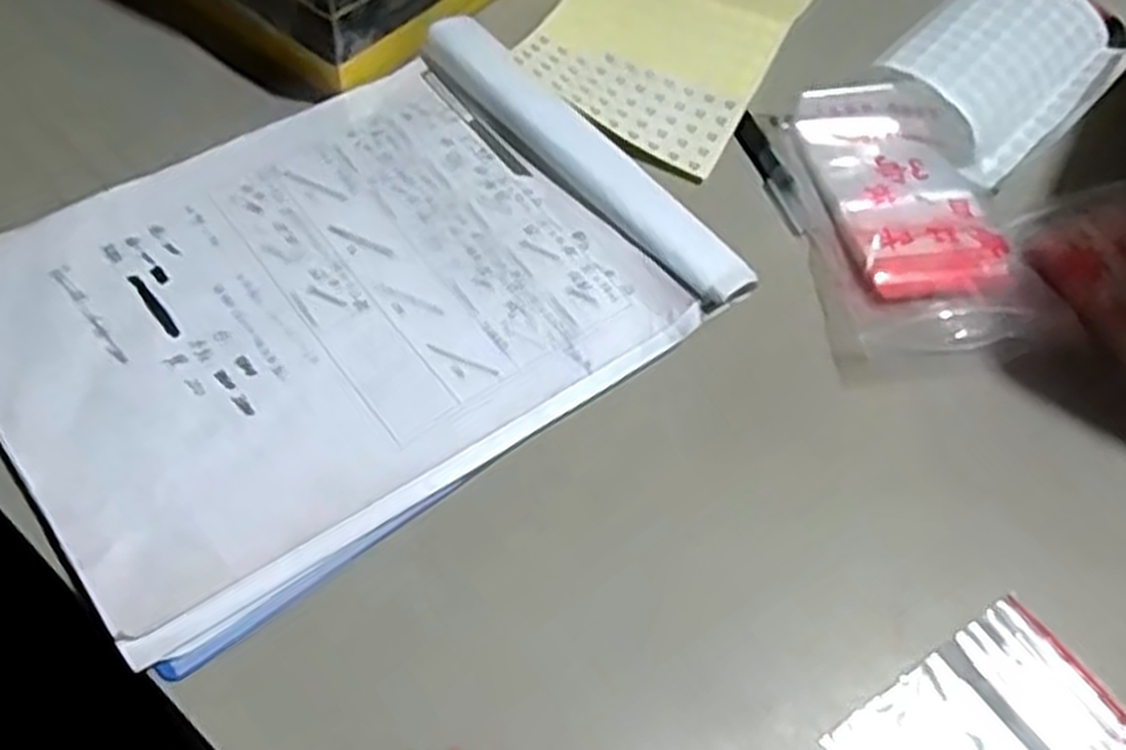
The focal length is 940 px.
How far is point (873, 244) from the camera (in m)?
0.460
